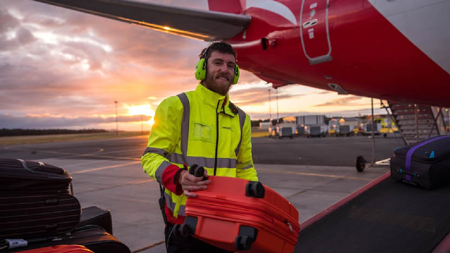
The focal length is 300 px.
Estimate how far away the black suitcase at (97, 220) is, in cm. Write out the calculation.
Edges: (80, 215), (112, 222)
Real span ≈ 29.7 cm
Span in pixels = √((112 − 80)² + (222 − 215)²) = 33 px
Depth = focal length × real span / span in pixels = 300 × 29.7 / 33 = 270.0 cm
